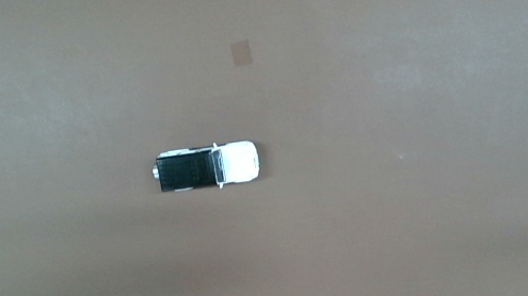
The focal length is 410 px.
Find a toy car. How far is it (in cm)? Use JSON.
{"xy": [188, 168], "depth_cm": 52.0}
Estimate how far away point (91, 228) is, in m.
0.577
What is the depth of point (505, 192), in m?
0.540
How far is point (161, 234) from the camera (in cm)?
57.4
